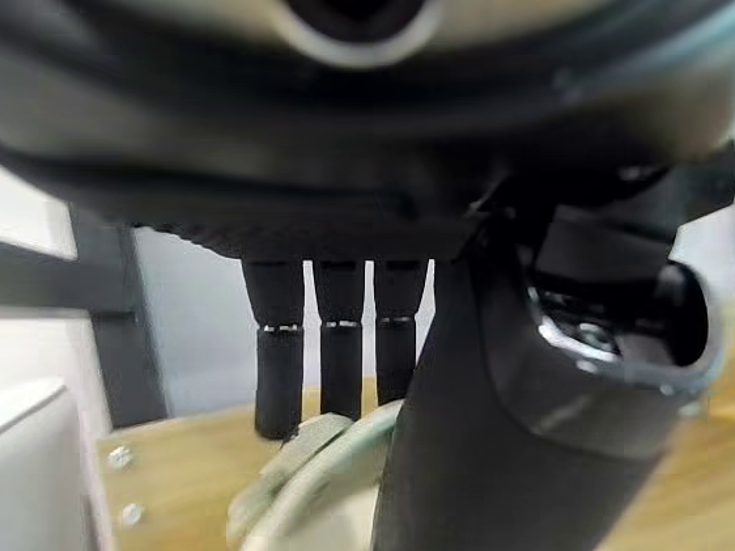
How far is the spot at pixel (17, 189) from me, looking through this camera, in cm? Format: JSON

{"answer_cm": 43.4}

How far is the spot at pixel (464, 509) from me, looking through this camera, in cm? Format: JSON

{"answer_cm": 6.7}

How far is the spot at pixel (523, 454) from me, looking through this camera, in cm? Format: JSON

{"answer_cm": 5.7}

